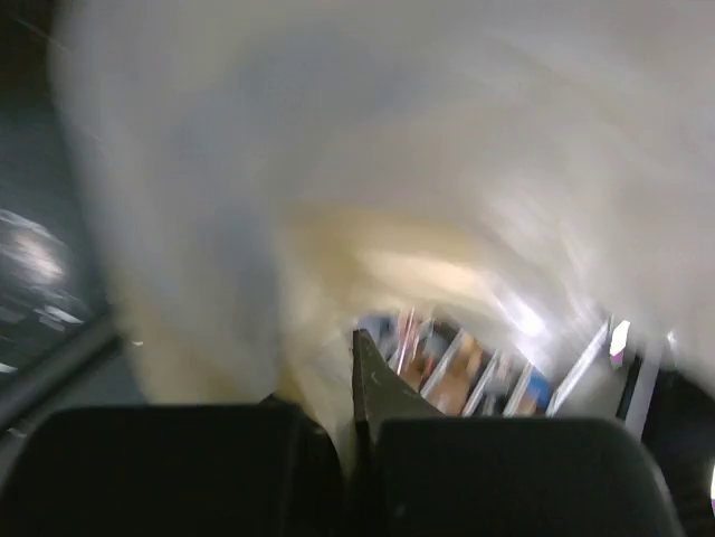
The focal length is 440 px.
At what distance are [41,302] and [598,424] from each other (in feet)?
0.75

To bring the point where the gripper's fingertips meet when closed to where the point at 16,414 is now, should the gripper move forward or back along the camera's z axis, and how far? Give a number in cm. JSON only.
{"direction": "forward", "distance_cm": 6.9}

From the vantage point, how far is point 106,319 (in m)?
0.24

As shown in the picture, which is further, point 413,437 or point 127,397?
point 127,397

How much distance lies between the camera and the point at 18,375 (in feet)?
0.68

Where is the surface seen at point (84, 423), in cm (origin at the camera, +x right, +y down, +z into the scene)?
(-2.1, 1.2, 3.3)

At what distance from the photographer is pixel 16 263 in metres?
0.17

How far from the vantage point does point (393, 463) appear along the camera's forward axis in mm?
35

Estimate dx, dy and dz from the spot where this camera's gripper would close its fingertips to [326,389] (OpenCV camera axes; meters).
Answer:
(-0.005, 0.004, -0.063)

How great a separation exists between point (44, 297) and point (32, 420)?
0.08 m

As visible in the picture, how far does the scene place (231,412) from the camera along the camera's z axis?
34 mm

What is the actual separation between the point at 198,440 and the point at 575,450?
2.8 centimetres

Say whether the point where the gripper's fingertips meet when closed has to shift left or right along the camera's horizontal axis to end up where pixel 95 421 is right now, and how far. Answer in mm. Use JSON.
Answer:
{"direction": "left", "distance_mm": 18}

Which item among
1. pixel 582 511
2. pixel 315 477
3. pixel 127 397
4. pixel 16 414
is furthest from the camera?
pixel 127 397

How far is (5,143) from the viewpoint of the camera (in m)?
0.15

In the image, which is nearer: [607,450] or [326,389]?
[607,450]

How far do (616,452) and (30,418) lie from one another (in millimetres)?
282

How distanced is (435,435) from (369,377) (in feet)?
0.20

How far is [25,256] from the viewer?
0.18 m

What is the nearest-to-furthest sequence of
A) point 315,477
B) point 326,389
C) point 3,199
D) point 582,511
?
point 582,511, point 315,477, point 326,389, point 3,199

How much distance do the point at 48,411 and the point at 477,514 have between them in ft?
0.91

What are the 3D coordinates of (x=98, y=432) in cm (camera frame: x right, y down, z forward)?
(-2.0, 1.2, 3.3)

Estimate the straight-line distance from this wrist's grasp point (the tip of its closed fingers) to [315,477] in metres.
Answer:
0.10

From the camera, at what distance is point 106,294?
0.23 metres

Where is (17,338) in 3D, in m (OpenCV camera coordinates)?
(-0.154, 0.030, 0.194)

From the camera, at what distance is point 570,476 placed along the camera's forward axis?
31 millimetres
